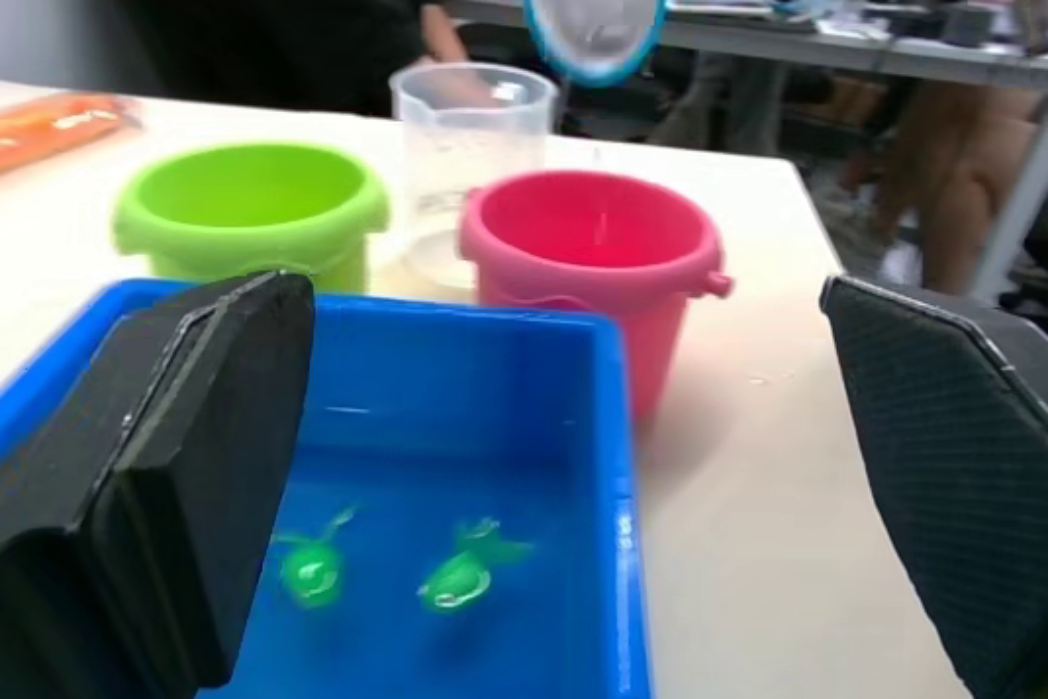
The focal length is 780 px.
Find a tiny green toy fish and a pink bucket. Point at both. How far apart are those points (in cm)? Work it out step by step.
Tiny green toy fish: at (461, 582), depth ~ 25.3 cm
Pink bucket: at (621, 249), depth ~ 39.8 cm
Difference in the image plane ~ 14.3 cm
Depth difference = 39.8 - 25.3 = 14.5 cm
Distance = sqrt(difference in the image plane**2 + depth difference**2) = sqrt(14.3**2 + 14.5**2) = 20.4 cm
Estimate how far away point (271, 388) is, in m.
0.080
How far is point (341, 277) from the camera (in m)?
0.351
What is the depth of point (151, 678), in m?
0.064
